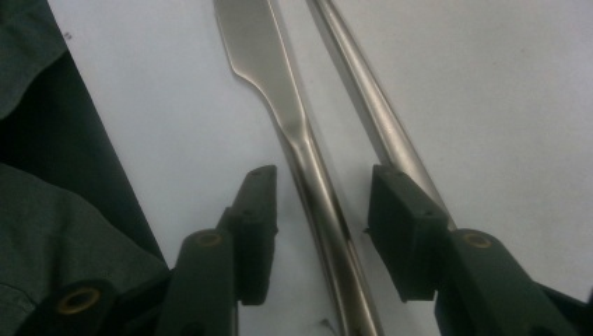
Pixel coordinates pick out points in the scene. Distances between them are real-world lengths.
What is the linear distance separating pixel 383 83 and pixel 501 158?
0.168ft

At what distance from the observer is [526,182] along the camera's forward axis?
0.362 ft

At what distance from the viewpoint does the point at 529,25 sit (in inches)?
4.37

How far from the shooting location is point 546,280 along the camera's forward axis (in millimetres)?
109

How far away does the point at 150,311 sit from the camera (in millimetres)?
62

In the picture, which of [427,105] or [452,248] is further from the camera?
[427,105]

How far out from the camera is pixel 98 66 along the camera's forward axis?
12.1cm

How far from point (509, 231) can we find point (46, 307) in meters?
0.135

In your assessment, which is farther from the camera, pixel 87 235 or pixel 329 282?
pixel 87 235

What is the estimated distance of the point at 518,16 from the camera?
4.38 inches

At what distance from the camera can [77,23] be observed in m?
0.122

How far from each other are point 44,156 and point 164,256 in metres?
0.119

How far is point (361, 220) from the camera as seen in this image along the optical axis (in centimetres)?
11.4

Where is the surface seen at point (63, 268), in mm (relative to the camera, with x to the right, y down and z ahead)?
(-134, 57, 174)

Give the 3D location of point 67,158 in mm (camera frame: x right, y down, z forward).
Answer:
(-131, -6, 174)

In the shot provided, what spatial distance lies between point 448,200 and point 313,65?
0.071m

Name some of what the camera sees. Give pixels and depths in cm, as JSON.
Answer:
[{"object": "knife handle", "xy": [308, 150], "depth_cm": 11.5}, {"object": "fork handle", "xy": [371, 105], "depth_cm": 11.4}]

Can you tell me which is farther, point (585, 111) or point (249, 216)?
point (585, 111)
